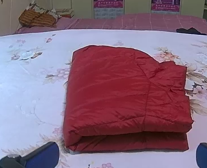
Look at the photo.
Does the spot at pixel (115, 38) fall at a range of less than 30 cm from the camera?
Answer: no
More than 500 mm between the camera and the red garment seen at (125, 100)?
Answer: no
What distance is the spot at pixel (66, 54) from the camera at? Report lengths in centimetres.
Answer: roughly 72.0 cm
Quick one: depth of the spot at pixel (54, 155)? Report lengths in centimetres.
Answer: roughly 14.0 cm
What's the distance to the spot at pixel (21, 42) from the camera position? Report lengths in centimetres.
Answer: roughly 85.1 cm
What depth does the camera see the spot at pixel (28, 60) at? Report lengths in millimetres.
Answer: roughly 695 mm
